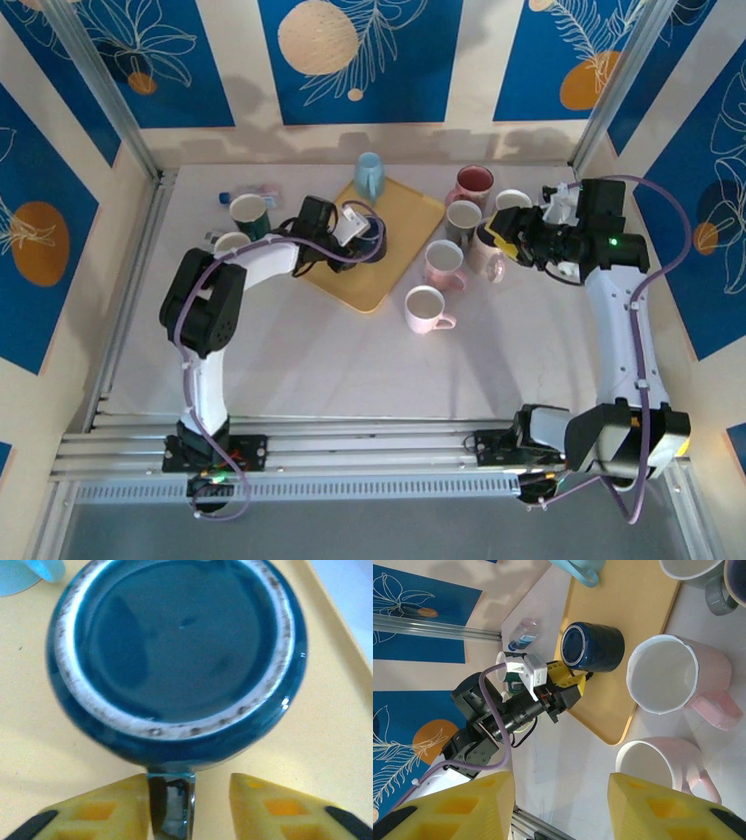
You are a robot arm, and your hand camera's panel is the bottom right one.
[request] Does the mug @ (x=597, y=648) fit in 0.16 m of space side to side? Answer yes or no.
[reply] yes
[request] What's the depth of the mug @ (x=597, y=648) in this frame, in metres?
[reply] 0.379 m
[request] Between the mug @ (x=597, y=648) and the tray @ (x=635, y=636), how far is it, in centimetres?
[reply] 7.2 cm
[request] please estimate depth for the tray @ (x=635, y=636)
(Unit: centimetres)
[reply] 39.1 cm
